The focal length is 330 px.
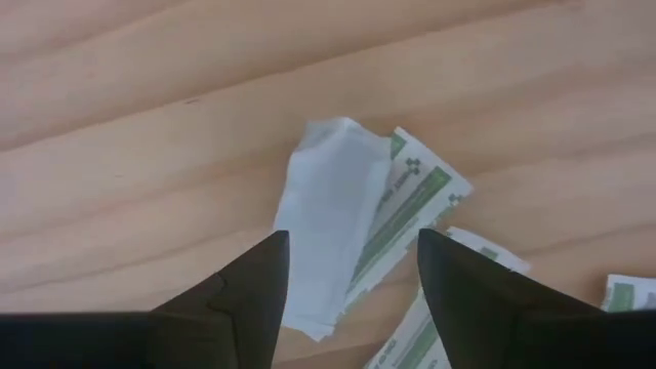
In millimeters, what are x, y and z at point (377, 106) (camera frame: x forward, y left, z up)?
(117, -18, 28)

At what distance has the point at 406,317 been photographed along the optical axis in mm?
138

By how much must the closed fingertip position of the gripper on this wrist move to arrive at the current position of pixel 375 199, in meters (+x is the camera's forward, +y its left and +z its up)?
(0.008, -0.007, 0.014)

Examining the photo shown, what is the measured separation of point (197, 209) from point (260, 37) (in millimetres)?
69

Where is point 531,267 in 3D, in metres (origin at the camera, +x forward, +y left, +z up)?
(0.130, -0.081, -0.032)

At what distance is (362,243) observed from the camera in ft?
0.399

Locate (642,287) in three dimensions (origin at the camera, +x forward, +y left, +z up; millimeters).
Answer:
(129, -123, -40)

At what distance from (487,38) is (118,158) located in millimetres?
140

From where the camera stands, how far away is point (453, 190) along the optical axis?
0.405 ft

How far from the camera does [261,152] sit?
124 mm

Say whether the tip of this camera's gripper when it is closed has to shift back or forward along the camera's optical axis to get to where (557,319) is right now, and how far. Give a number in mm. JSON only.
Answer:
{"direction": "back", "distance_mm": 54}

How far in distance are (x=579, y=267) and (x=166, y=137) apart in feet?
0.549

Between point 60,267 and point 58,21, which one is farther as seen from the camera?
point 60,267

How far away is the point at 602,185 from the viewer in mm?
120

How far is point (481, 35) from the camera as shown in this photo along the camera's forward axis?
0.358 feet

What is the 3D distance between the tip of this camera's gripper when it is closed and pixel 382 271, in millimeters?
28

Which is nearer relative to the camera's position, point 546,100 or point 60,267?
point 546,100

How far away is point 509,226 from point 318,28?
0.101 meters

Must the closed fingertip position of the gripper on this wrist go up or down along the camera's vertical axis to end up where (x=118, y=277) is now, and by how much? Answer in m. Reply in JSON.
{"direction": "down", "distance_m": 0.020}

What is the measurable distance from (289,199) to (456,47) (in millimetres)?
77

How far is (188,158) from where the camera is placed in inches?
4.97

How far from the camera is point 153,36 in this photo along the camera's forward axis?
114 millimetres

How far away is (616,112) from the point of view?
113mm

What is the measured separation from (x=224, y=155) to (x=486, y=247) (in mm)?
105

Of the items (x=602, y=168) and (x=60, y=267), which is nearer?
(x=602, y=168)
